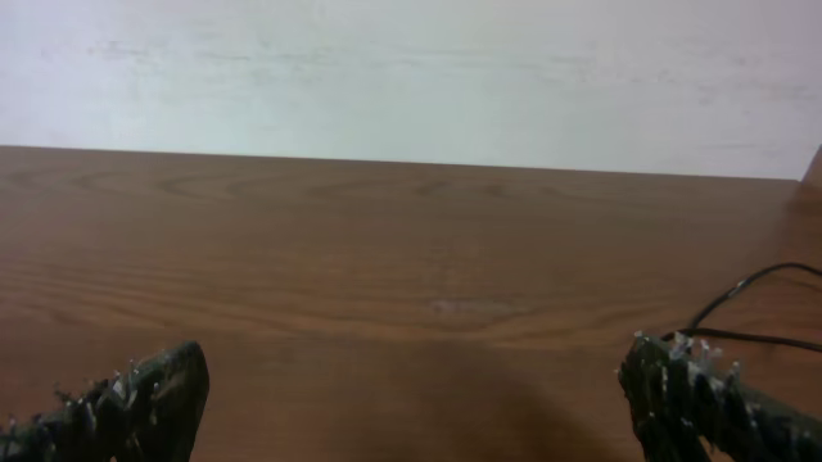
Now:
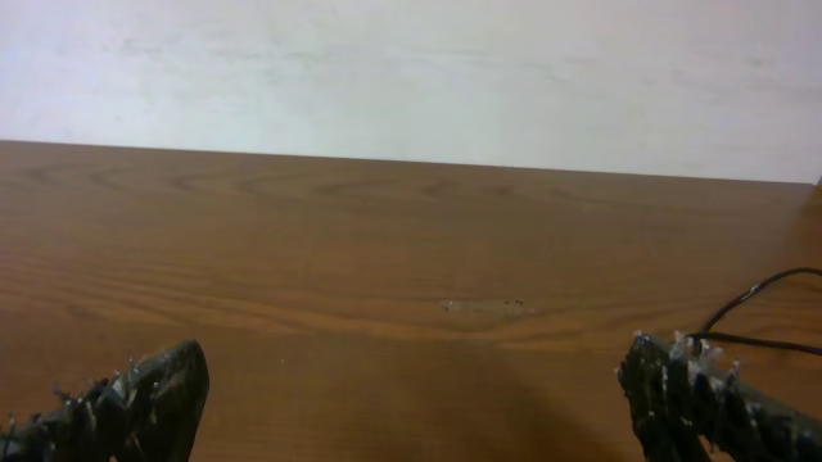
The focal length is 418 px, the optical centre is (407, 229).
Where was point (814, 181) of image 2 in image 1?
[799, 177]
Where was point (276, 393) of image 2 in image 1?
[268, 396]
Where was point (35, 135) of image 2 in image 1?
[19, 139]
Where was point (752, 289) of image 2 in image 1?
[738, 285]
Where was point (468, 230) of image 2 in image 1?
[459, 230]
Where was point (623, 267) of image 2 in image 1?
[613, 265]
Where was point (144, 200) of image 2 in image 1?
[132, 204]
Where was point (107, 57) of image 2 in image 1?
[93, 59]
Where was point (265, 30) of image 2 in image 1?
[253, 31]
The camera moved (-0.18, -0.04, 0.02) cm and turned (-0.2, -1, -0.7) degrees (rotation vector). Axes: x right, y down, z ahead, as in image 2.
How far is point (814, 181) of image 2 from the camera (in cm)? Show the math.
Match in image 1: (799, 177)
Lens distortion: small
With the camera's turn undone = (799, 177) rotated by (0.2, 1, 0.7) degrees = (814, 180)
Parallax in y = 180 - 181 = -1 px, too small to triangulate
Depth ≈ 59.5 cm
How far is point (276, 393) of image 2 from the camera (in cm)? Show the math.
Match in image 1: (268, 396)
Lens distortion: small
With the camera's turn undone = (268, 396) rotated by (0.2, 1, 0.7) degrees = (274, 392)
Parallax in x = 274 - 276 = -2 px, too small to triangulate
Depth ≈ 27.6 cm
